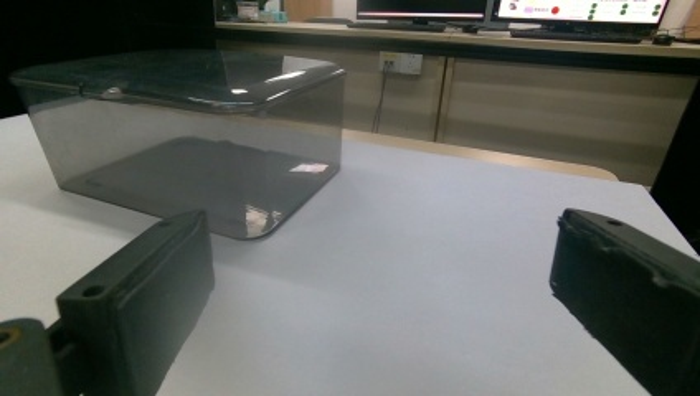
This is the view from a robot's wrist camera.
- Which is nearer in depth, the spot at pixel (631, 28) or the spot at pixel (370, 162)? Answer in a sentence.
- That's the spot at pixel (370, 162).
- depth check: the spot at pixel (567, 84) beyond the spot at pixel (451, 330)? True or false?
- true
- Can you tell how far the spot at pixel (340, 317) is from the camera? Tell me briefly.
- About 20.0 centimetres.
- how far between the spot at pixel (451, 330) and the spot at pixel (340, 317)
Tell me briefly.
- Around 6.0 centimetres.
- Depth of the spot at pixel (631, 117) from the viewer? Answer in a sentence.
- It's roughly 127.6 centimetres from the lens.
